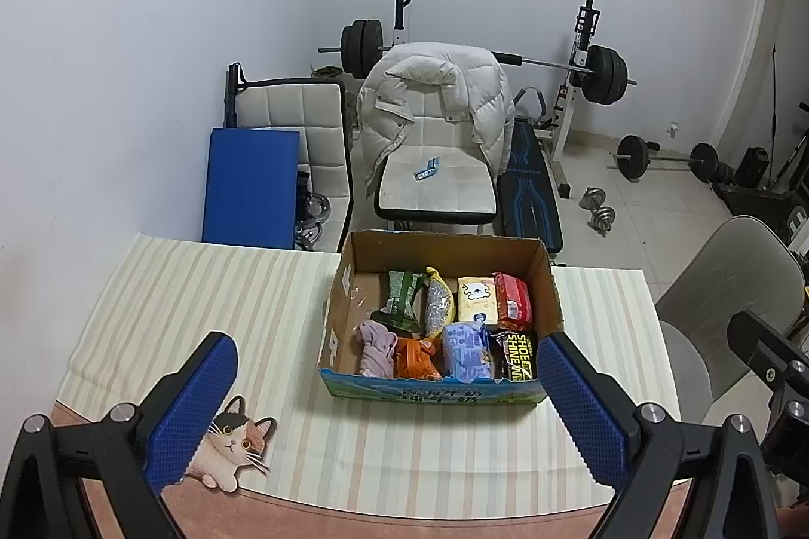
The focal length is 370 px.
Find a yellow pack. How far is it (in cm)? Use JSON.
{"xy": [477, 299], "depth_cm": 60.3}
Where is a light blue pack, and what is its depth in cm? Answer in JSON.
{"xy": [463, 353], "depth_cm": 52.4}
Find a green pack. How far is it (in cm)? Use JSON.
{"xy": [404, 302], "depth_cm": 60.2}
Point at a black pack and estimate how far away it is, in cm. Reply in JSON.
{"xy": [517, 350], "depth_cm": 55.0}
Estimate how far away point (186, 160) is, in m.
0.98
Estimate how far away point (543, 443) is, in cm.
46.8
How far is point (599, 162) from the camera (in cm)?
222.6
